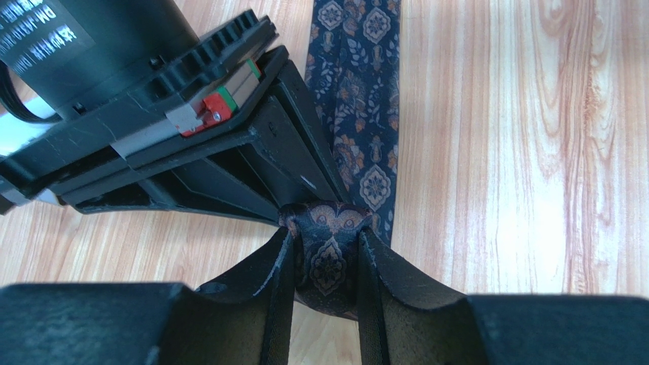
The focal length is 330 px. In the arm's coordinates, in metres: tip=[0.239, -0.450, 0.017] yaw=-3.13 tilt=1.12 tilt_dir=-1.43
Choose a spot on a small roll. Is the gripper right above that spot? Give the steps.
Small roll: pixel (329, 255)
Where the gripper would land: (327, 227)
Offset right in the image: about 0.006 m
Offset up in the image: about -0.012 m
Image right, in the arm's axes = (cos(yaw), sin(yaw)) = (cos(-3.13), sin(-3.13)) = (-1.000, -0.012)
Image up, in the arm's axes = (-sin(yaw), cos(yaw)) = (0.012, -1.000)
Move = offset right * image right + offset up * image up = 0.006 * (-1.000, -0.012) + (-0.012) * (0.012, -1.000) = (-0.006, 0.012) m
Goal = tip + move = (0.239, -0.450) + (-0.006, 0.012) = (0.233, -0.438) m
Length of the move = sqrt((-0.006)^2 + 0.012^2) = 0.013 m
Lined up (within 0.02 m)? 0.013 < 0.02, so yes
